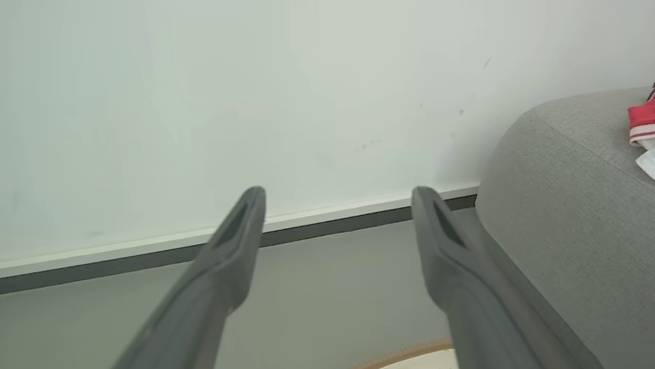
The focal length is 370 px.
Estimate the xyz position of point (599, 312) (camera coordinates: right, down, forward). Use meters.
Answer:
(0.348, 0.164, 0.446)

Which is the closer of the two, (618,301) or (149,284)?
(618,301)

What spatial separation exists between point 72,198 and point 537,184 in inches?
28.13

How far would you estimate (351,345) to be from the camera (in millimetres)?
590

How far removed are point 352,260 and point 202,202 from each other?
1.008ft

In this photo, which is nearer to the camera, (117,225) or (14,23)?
(14,23)

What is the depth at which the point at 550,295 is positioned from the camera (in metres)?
0.519

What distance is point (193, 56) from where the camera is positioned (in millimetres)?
514

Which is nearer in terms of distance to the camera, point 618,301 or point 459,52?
point 618,301

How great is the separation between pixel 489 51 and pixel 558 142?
0.721 ft

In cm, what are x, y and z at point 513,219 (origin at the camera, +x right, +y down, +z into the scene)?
(29.7, 5.5, 57.0)

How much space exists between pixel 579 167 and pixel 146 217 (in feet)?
2.204

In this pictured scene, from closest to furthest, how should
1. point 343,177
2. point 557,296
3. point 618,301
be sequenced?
point 618,301 → point 557,296 → point 343,177

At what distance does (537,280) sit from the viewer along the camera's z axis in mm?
542

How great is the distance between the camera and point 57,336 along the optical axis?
578mm

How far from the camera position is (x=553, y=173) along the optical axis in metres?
0.502

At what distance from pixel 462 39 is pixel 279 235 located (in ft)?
1.620

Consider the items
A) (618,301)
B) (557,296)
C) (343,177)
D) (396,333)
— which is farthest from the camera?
(343,177)

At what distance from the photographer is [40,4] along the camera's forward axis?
0.433m

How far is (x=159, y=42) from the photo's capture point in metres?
0.492

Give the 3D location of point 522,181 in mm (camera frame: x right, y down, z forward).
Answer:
(300, -5, 548)

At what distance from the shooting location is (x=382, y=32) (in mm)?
565

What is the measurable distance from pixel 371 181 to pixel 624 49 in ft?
1.927
